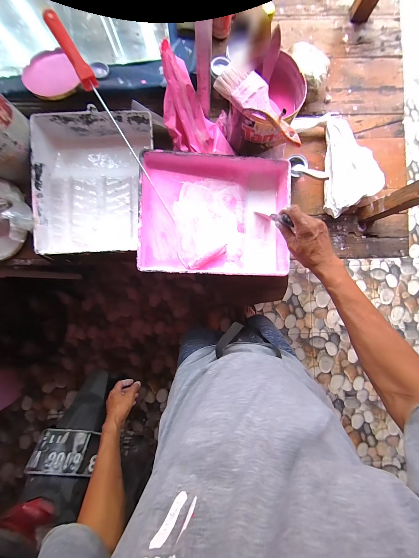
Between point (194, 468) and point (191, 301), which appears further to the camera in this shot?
point (191, 301)

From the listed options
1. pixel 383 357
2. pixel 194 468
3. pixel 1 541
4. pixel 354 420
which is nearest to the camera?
pixel 194 468

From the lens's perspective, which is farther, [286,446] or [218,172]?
[218,172]

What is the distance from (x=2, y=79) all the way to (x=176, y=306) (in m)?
1.073

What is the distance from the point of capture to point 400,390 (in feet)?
0.963

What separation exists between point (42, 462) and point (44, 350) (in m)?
0.906

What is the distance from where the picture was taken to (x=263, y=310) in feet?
4.367

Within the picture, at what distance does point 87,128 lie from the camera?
55.6 centimetres

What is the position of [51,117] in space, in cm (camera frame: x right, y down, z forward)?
(-39.7, -40.6, 53.1)

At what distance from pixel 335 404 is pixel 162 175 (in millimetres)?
1617

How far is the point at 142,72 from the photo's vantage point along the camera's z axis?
0.544 metres

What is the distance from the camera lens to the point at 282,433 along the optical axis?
24.3 centimetres

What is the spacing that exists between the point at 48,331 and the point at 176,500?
1.596 meters

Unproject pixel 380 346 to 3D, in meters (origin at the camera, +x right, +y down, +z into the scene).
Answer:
(0.252, 0.100, 0.314)

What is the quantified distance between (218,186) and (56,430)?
97.7 centimetres

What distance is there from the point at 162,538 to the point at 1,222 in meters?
0.727

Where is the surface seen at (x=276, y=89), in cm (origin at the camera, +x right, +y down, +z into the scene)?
(15.2, -43.3, 48.7)

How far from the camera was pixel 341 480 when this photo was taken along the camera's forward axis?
188 mm

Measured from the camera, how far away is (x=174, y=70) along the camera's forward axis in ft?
1.458

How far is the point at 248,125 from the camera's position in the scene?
0.461 metres

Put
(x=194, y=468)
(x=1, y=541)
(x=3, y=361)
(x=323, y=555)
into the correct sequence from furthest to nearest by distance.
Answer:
(x=3, y=361) > (x=1, y=541) > (x=194, y=468) > (x=323, y=555)

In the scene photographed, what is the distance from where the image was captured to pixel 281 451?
0.744ft
